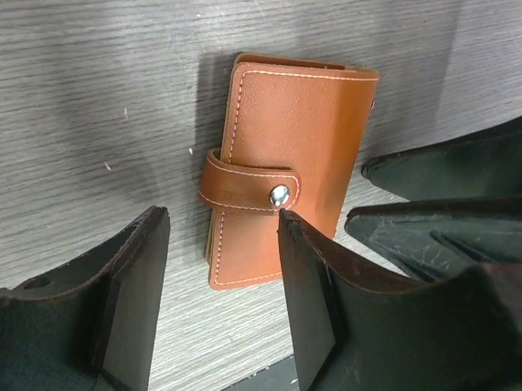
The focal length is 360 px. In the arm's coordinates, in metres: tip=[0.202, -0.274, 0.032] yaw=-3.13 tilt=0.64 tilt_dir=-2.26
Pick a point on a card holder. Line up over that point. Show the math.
Card holder: at (297, 114)
Going straight down, the gripper lands at: (218, 213)
Offset right in the image ~ 0.032 m
Offset up in the image ~ 0.041 m
Image right, in the arm's axes = (cos(yaw), sin(yaw)) = (cos(-3.13), sin(-3.13)) = (-1.000, -0.012)
Image up, in the arm's axes = (-sin(yaw), cos(yaw)) = (0.012, -1.000)
Move = offset right * image right + offset up * image up = 0.032 * (-1.000, -0.012) + 0.041 * (0.012, -1.000) = (-0.032, -0.041) m
Target = tip + move = (0.202, -0.274) + (-0.032, -0.041) = (0.170, -0.315) m
Length of the move = sqrt((-0.032)**2 + (-0.041)**2) = 0.052 m
Lined up before moving (within 0.02 m)? 0.052 >= 0.02, so no
